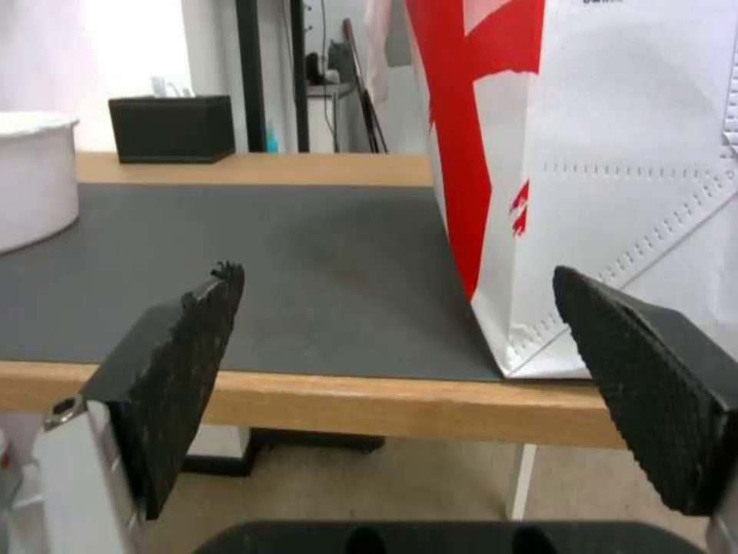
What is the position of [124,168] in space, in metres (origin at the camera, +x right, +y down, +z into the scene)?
(-0.496, -0.161, 0.746)

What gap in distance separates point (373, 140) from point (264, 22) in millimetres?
1788

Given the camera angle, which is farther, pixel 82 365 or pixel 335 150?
pixel 335 150

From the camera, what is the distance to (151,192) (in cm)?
59.5

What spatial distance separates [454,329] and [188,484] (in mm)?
1150

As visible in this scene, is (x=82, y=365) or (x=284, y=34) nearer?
(x=82, y=365)

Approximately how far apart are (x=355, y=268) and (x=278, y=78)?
3.838 feet

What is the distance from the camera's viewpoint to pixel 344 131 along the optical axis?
7.495 feet

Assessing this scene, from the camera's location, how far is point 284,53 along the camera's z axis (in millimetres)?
1440

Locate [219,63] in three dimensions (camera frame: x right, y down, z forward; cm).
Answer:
(-40.1, -41.9, 98.4)

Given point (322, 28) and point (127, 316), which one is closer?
point (127, 316)

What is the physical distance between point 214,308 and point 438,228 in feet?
1.293

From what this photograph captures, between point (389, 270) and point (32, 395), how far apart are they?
29.8 centimetres

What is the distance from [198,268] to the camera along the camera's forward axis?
0.379 meters

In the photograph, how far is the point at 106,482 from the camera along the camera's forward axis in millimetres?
63

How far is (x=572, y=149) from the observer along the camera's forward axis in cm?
21.1

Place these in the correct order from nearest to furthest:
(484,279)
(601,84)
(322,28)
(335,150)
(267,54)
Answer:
(601,84)
(484,279)
(267,54)
(335,150)
(322,28)

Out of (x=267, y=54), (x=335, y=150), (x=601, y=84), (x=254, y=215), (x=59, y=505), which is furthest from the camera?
(x=335, y=150)

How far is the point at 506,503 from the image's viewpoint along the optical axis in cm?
106.8

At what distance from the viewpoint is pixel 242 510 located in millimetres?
1089

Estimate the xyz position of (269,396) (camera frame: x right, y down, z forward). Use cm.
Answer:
(-7.2, 6.3, 26.4)

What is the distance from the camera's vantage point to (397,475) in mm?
1176

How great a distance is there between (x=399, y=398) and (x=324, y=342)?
7.0 centimetres
